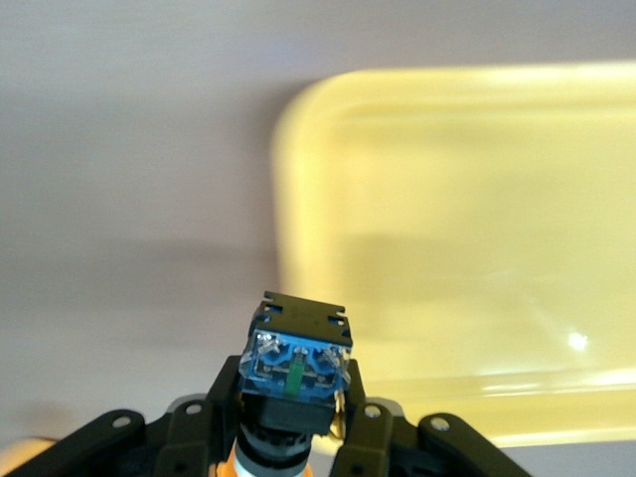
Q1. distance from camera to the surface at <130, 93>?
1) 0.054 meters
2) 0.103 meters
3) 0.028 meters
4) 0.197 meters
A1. 4

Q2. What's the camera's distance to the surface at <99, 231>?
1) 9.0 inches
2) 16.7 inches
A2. 1

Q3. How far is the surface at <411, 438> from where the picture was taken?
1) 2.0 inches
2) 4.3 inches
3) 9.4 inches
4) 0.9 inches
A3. 2

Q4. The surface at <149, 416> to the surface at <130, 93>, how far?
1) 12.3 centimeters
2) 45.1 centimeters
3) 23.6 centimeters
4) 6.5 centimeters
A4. 3

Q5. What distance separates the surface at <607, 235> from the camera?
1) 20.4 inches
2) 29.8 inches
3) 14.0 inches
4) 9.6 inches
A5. 4

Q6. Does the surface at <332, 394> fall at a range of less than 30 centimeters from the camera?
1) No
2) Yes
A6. 2

